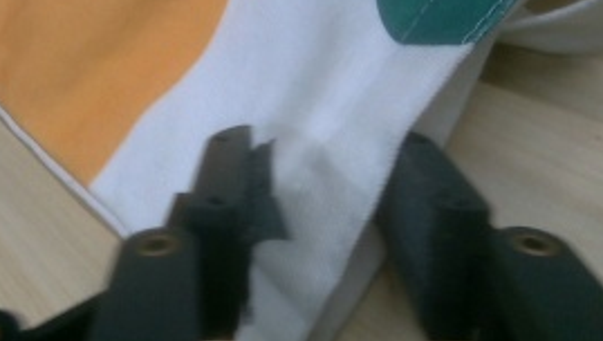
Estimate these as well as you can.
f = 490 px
Of pixel (469, 57) and pixel (182, 220), the more remote from the camera is pixel (469, 57).
The depth of pixel (144, 28) is 168 mm.
Ranking pixel (108, 256) and pixel (382, 108) by depth, the farther comes out as pixel (108, 256).
Pixel (422, 310) lies at roughly 81 mm from the camera.
The estimated distance from pixel (182, 220) to pixel (274, 236) is 22 mm.
The segment joining pixel (382, 108) and pixel (108, 256) has a length of 84 mm.
Pixel (274, 236) has a depth from the camera of 95 mm.
The Euclidean distance from pixel (144, 28) to pixel (469, 57) measures 115 mm.
